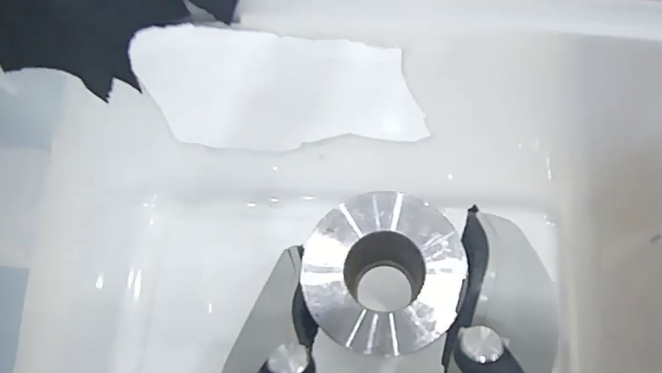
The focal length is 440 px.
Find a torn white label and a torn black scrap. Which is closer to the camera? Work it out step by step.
Torn white label: at (287, 92), depth ~ 10.9 cm
Torn black scrap: at (79, 2), depth ~ 8.5 cm
Comparison: 8.5 < 10.9
Answer: torn black scrap
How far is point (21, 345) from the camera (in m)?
0.16
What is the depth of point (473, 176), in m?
0.15
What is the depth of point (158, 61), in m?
0.10
